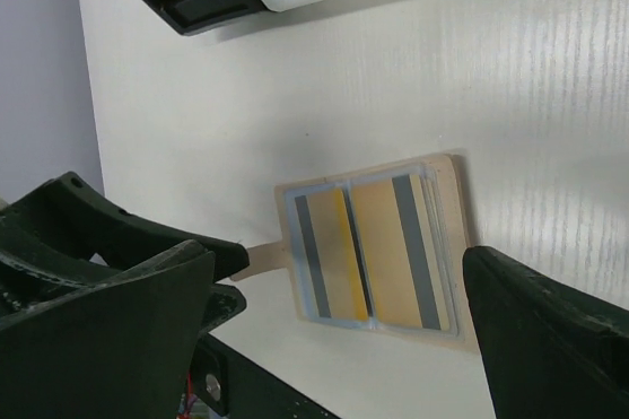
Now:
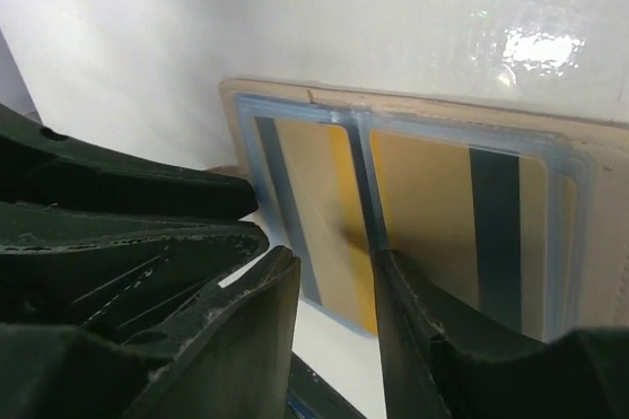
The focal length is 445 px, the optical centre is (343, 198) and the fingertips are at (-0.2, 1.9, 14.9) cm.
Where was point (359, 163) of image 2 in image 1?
[348, 206]
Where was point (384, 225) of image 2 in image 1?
[361, 244]
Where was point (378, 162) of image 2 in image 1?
[356, 203]
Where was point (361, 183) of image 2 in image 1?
[349, 217]
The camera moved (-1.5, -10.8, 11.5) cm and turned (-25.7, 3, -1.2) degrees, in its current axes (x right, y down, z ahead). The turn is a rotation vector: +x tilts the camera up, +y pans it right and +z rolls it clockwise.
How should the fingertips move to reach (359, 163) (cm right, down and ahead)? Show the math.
Match in image 1: (348, 206)
Lens distortion: small
Without the rotation = (348, 206) rotated by (25.7, -3, 1.2) degrees = (326, -7)
Parallax in y = -7 - 163 = -170 px
Pixels from centre = -7 - 198 = -205 px
Depth = (focal length * move down - pixels from centre * move ahead) / parallax = (445 * (-10.8) - (-205) * 11.5) / (-170) = (-4806 - (-2357.5)) / (-170) = -2448.5 / (-170) = 14.4 cm
Right of the camera = (x - centre x) * depth / focal length = (359 - 343) * 14.4 / 445 = 0.5 cm
Down from the camera = (y - centre y) * depth / focal length = (163 - 198) * 14.4 / 445 = -1.1 cm
Offset = (right, down, depth) - fingertips = (0.5, -1.1, 14.4) - (-0.2, 1.9, 14.9) = (0.7, -3.0, -0.5) cm
Between the fingers? no
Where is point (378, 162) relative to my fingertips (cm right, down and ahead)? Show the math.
Match in image 1: (356, 203)
Lens distortion: small
Without the rotation = (356, 203) rotated by (25.7, -3, 1.2) degrees = (335, -10)
Parallax in y = -10 - 162 = -172 px
Pixels from centre = -10 - 198 = -208 px
Depth = (focal length * move down - pixels from centre * move ahead) / parallax = (445 * (-10.8) - (-208) * 11.5) / (-172) = (-4806 - (-2392)) / (-172) = -2414 / (-172) = 14.0 cm
Right of the camera = (x - centre x) * depth / focal length = (378 - 343) * 14.0 / 445 = 1.1 cm
Down from the camera = (y - centre y) * depth / focal length = (162 - 198) * 14.0 / 445 = -1.1 cm
Offset = (right, down, depth) - fingertips = (1.1, -1.1, 14.0) - (-0.2, 1.9, 14.9) = (1.3, -3.0, -0.9) cm
Between the fingers? no
